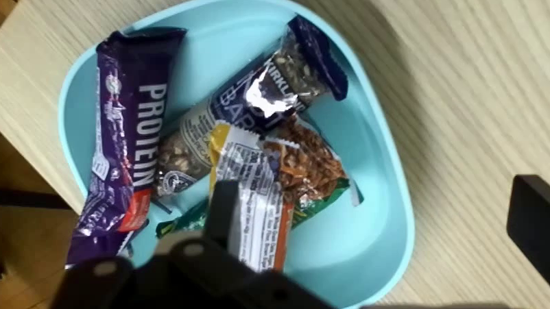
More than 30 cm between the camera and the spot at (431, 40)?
no

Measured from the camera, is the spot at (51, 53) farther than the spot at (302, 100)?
yes

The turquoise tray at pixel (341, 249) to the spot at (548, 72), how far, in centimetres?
approximately 14.3 cm

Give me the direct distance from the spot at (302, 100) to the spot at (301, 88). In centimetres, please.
approximately 0.6 cm

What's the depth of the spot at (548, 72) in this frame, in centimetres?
approximately 22.3 cm

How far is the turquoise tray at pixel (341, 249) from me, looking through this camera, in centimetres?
approximately 29.3 cm

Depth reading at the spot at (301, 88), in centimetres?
approximately 23.8 cm

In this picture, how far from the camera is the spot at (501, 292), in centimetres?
approximately 27.4 cm

